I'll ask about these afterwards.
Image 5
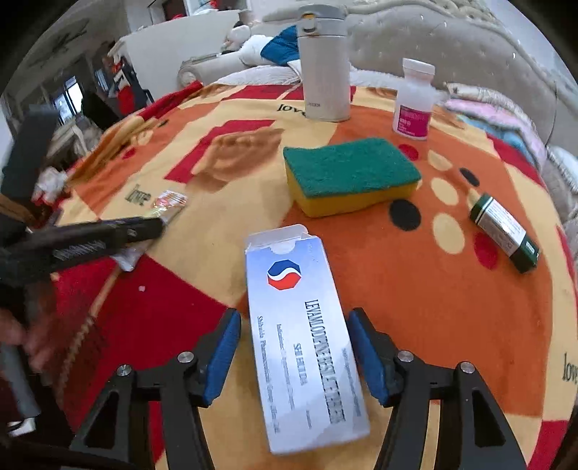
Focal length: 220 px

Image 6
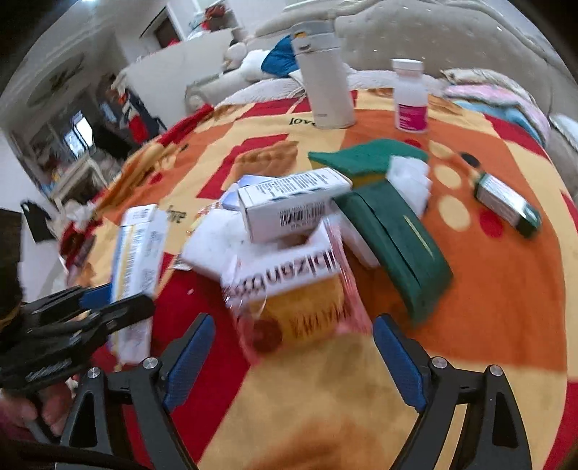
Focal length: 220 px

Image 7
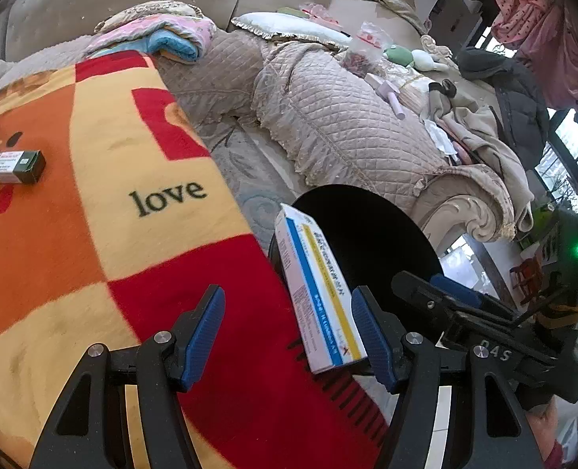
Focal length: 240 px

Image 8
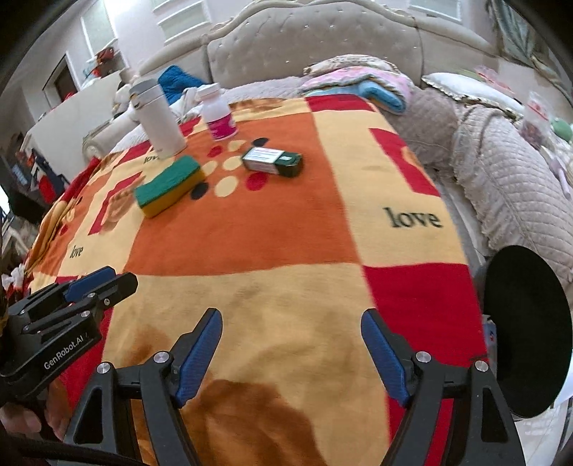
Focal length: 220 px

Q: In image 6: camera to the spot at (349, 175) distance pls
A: 14.4 centimetres.
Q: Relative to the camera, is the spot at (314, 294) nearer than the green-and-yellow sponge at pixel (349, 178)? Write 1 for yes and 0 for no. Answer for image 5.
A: 1
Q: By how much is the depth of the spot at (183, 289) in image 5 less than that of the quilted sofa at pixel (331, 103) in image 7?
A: 57.8 centimetres.
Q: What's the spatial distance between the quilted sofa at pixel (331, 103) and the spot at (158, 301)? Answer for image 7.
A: 79.0 centimetres.
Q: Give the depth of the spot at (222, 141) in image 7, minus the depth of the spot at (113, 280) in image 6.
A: 83.4 centimetres.
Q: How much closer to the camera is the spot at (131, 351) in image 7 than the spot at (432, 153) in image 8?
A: 75.9 centimetres.
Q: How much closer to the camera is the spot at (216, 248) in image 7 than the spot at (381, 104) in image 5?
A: 13.1 centimetres.
